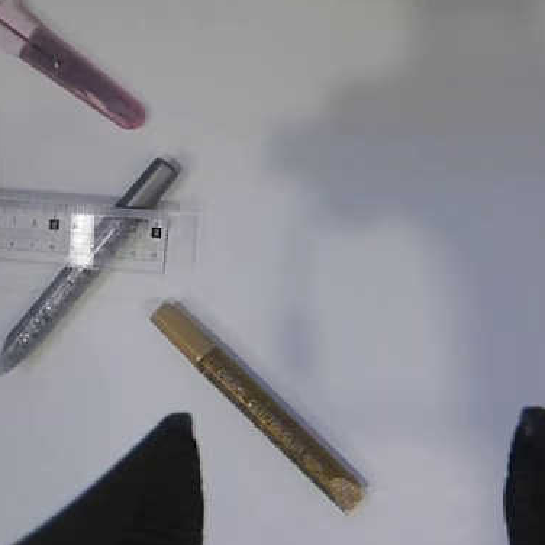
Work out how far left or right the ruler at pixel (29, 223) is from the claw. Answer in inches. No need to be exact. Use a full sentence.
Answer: The off-center distance of the ruler at pixel (29, 223) from the gripper centerline is 6 in to the left.
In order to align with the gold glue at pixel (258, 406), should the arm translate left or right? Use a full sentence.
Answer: The gold glue at pixel (258, 406) is positioned to the gripper's left.
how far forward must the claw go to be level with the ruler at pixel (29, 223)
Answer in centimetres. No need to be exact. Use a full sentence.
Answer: The along-axis distance from the fingertips to the ruler at pixel (29, 223) works out to 23 cm.
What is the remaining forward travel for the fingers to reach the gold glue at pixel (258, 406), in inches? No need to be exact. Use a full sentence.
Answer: Counting only the direction the gripper points, the gold glue at pixel (258, 406) is ahead of the jaw tips by 7 in.
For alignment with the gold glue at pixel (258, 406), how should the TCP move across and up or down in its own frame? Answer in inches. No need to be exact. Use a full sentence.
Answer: To line the gripper up with the gold glue at pixel (258, 406) in its own frame, it should move 2 in to the left and 5 in down.
